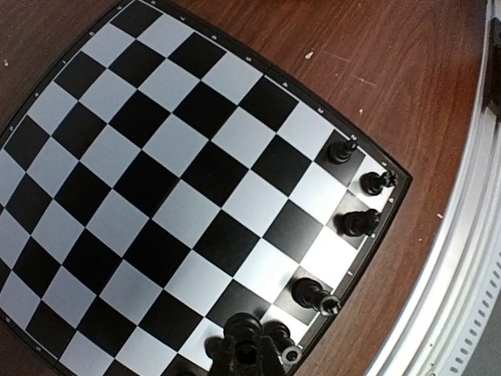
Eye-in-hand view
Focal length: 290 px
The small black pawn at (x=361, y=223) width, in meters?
0.016 m wide.
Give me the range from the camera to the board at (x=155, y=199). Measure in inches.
About 7.0 in.
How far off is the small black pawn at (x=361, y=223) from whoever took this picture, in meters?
Roughly 0.179 m.
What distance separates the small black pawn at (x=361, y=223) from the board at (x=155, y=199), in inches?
They're about 5.2 in apart.
